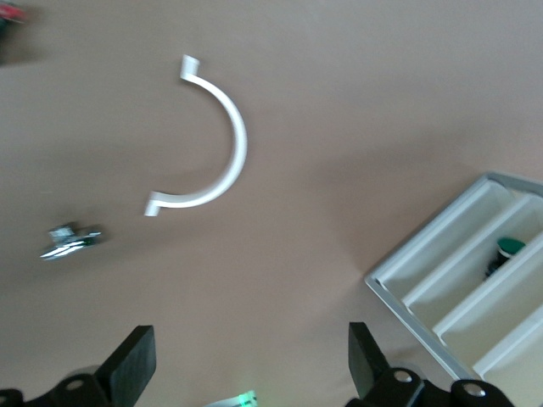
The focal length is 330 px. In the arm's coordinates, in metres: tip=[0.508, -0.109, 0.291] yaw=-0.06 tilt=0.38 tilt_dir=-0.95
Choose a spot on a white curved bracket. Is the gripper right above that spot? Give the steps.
White curved bracket: at (159, 199)
Going straight down, the gripper lands at: (209, 174)
Gap right in the image ≈ -0.067 m
Gap up in the image ≈ -0.022 m
Image right, in the arm's axes = (cos(yaw), sin(yaw)) = (cos(-0.06), sin(-0.06)) = (0.998, -0.060)
Image up, in the arm's axes = (-sin(yaw), cos(yaw)) = (0.060, 0.998)
Move = gap right * image right + gap up * image up = -0.067 * (0.998, -0.060) + (-0.022) * (0.060, 0.998) = (-0.068, -0.018) m
Target = tip + move = (0.508, -0.109) + (-0.068, -0.018) = (0.440, -0.127) m
Distance to move = sqrt((-0.068)^2 + (-0.018)^2) = 0.070 m
Lined up (within 0.02 m)? 0.070 >= 0.02, so no
